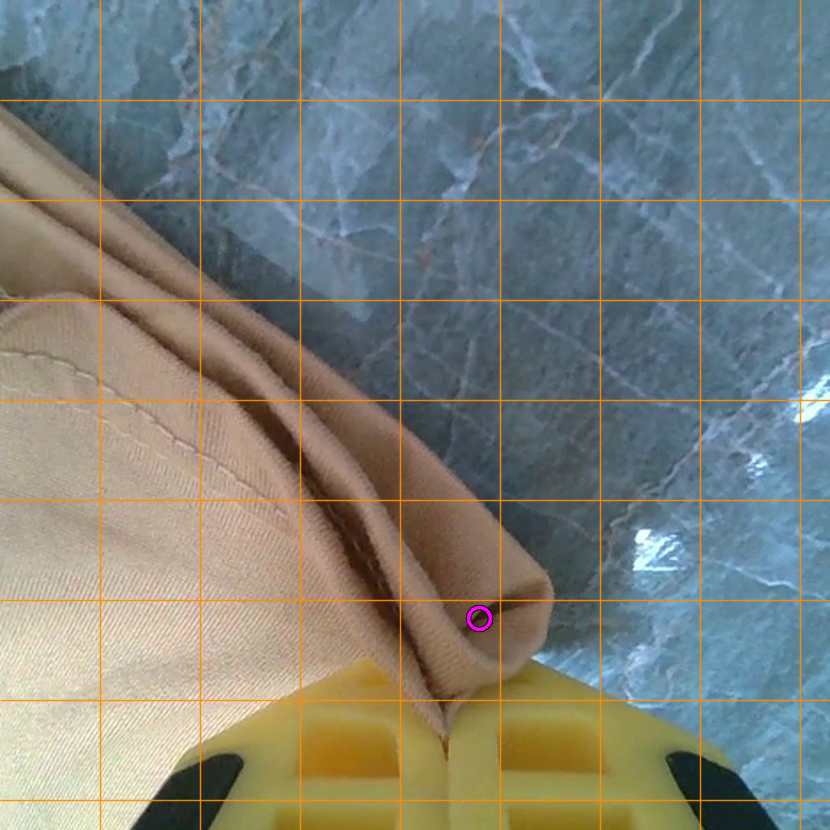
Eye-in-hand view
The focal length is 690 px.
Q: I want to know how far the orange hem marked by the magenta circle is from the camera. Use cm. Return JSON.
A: {"estimate_cm": 8.5}
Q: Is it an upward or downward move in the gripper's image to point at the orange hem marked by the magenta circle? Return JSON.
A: {"estimate": "up"}
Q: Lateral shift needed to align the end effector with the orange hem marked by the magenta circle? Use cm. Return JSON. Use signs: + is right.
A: {"right_cm": 0.3}
